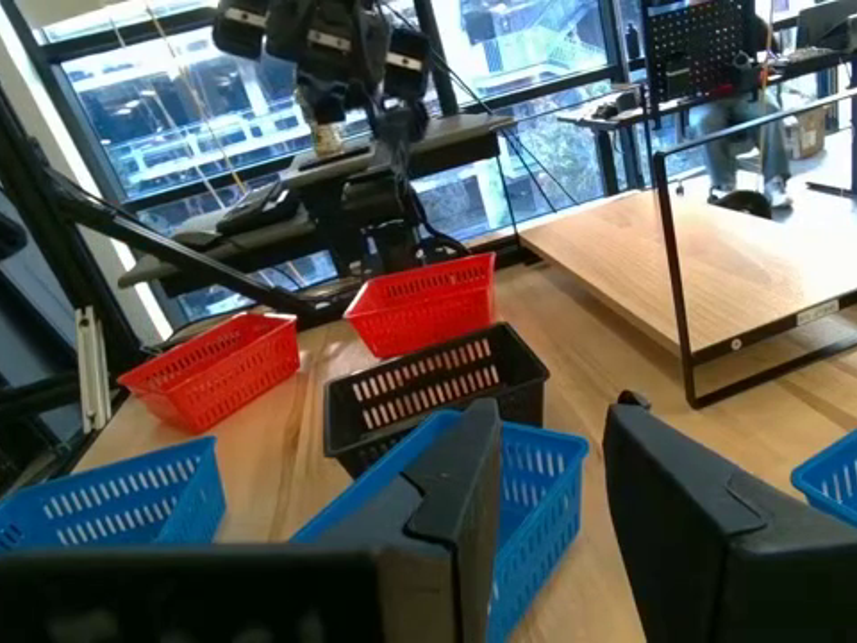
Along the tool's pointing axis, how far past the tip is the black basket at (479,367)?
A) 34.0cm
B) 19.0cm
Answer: A
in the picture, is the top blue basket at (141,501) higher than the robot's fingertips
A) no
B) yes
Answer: A
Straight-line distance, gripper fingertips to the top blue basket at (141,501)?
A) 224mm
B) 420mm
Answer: B
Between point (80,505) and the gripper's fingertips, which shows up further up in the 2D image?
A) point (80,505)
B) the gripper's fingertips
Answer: B
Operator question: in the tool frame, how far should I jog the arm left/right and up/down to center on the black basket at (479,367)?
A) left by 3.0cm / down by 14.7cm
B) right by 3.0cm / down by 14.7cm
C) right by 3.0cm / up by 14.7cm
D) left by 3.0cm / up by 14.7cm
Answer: A
